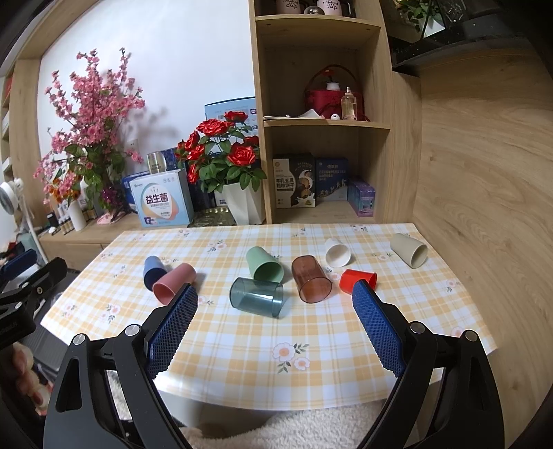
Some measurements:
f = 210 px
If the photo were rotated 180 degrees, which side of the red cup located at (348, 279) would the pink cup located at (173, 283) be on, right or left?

right

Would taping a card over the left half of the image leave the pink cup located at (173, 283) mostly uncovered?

no

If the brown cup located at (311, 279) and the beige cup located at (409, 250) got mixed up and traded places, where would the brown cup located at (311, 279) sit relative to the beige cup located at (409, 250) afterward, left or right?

right

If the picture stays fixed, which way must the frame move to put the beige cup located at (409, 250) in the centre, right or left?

right

